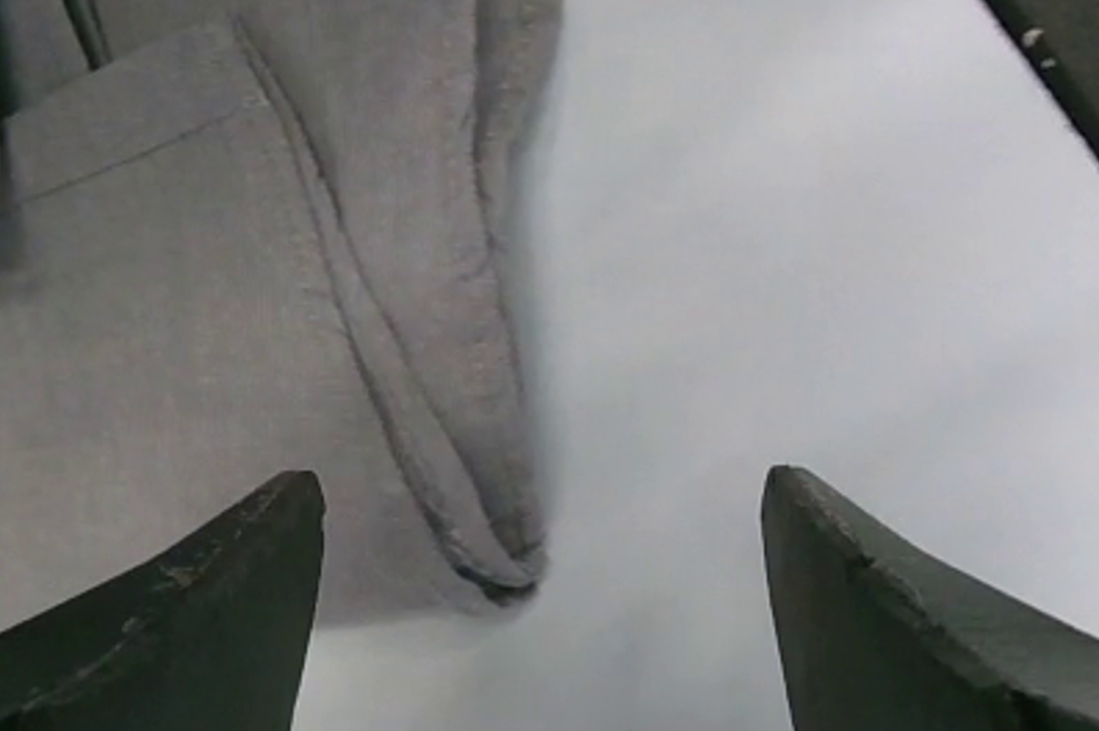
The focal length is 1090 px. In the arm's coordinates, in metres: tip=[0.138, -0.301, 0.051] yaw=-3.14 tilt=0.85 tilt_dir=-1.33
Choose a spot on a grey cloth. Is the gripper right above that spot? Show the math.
Grey cloth: at (231, 253)
Spot straight below the gripper: (599, 445)
Error right in the picture ≈ -0.067 m
Error up in the picture ≈ 0.033 m
Picture right, in the arm's axes = (cos(yaw), sin(yaw)) = (cos(-3.14), sin(-3.14)) = (-1.000, -0.002)
Picture up, in the arm's axes = (-sin(yaw), cos(yaw)) = (0.002, -1.000)
Move = error right * picture right + error up * picture up = -0.067 * (-1.000, -0.002) + 0.033 * (0.002, -1.000) = (0.067, -0.033) m
New position = tip + move = (0.138, -0.301) + (0.067, -0.033) = (0.205, -0.334) m
Length of the move = sqrt(0.067^2 + (-0.033)^2) = 0.075 m
Lined up (within 0.02 m)? 0.075 >= 0.02, so no
